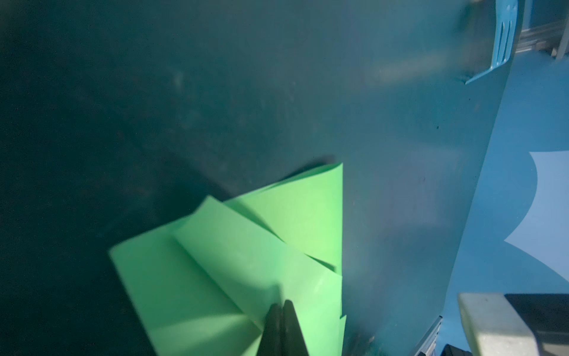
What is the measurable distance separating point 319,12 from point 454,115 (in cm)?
24.5

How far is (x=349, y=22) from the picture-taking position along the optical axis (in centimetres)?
9.1

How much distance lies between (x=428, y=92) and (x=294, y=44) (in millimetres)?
154

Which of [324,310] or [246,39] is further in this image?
[324,310]

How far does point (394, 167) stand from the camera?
0.506ft

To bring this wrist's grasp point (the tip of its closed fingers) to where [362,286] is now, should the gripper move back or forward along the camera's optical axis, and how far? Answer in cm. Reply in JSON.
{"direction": "forward", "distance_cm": 6.5}

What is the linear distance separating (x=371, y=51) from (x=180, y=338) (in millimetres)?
147

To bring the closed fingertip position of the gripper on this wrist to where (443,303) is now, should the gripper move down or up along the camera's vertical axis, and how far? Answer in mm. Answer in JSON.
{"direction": "down", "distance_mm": 228}

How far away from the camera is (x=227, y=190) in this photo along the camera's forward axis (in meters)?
0.07

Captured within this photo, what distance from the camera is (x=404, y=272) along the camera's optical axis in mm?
233

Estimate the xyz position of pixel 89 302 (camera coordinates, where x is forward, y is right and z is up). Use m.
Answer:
(0.051, -0.049, -0.027)

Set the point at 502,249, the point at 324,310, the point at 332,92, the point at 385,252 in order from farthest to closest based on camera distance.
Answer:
the point at 502,249, the point at 385,252, the point at 324,310, the point at 332,92

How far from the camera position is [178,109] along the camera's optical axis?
5.5 centimetres

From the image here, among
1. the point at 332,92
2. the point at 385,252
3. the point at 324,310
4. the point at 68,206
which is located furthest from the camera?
the point at 385,252

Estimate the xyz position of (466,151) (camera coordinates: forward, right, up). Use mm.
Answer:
(323, 301, 59)

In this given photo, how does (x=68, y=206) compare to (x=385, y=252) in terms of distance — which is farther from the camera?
(x=385, y=252)

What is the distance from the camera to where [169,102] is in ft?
0.18

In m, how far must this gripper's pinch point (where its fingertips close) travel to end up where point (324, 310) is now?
0.04

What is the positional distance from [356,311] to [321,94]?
0.516ft

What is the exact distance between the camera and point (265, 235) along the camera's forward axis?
81mm

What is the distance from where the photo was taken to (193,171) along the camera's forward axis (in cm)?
6.1

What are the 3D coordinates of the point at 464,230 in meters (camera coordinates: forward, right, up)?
(0.522, 0.485, -0.098)

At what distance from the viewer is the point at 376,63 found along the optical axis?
11.1cm

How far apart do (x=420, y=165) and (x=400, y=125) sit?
0.07 m

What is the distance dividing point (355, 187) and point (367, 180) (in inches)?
0.58

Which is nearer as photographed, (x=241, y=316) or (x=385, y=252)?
(x=241, y=316)

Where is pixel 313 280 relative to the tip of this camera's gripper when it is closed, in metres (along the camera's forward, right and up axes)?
(0.012, 0.018, 0.006)
